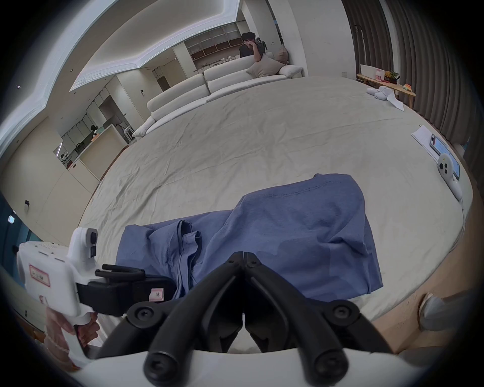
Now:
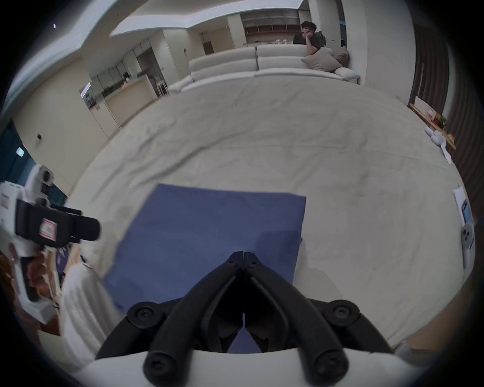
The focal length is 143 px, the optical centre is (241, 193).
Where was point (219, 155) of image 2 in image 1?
[168, 190]
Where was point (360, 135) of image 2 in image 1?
[282, 129]
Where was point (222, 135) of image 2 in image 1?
[170, 173]
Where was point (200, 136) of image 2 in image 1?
[156, 179]
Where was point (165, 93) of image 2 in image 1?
[133, 138]
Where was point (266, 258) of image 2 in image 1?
[197, 255]
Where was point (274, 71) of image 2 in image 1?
[224, 91]
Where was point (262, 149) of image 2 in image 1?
[195, 176]
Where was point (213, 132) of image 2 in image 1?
[164, 172]
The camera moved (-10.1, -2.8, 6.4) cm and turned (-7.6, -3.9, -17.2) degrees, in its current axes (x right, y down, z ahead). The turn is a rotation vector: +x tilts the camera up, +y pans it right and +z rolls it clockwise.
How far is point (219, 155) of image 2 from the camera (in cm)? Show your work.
Same point in image 1: (168, 190)
Lens distortion: too large to triangulate
Depth by eye ~ 26.7 cm
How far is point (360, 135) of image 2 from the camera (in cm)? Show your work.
Same point in image 1: (282, 129)
Lens distortion: too large to triangulate
Depth by eye ~ 24.0 cm
